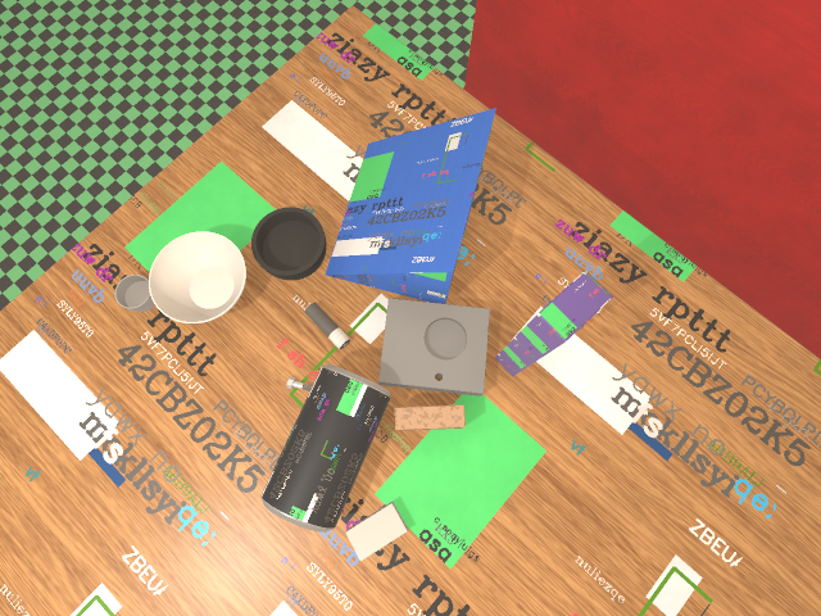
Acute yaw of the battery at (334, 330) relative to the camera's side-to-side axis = 46°
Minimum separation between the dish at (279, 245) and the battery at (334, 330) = 3 cm
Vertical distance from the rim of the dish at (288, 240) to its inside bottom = 2 cm
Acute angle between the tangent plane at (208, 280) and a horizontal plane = 0°
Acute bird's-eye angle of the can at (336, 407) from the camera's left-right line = 67°
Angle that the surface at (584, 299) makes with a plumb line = 90°
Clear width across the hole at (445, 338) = 4 cm
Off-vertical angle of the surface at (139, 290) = 89°
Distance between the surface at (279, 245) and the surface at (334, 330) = 11 cm
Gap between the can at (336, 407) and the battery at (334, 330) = 2 cm
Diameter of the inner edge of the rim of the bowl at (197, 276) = 9 cm
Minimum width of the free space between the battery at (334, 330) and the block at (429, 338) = 3 cm
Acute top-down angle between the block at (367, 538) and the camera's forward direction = 61°
